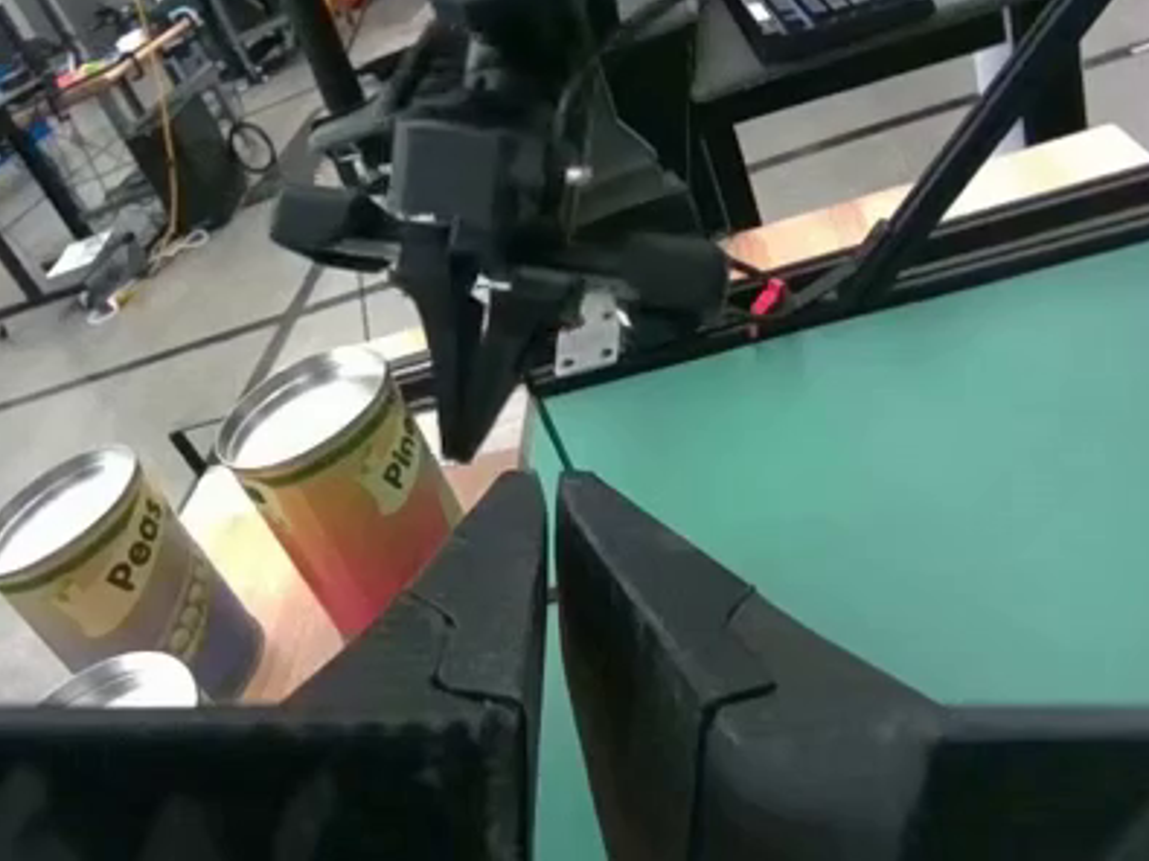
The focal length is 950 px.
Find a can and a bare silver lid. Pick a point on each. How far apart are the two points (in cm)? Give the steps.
Can: at (321, 443), depth ≈ 33.8 cm
Bare silver lid: at (68, 498), depth ≈ 35.6 cm
Gap across the image ≈ 10.1 cm
Depth gap = 35.6 − 33.8 = 1.8 cm
Total distance = √(gap across the image² + depth gap²) = √(10.1² + 1.8²) = 10.3 cm
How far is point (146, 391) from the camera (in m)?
3.266
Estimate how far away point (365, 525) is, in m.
0.353
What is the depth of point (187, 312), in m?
3.738
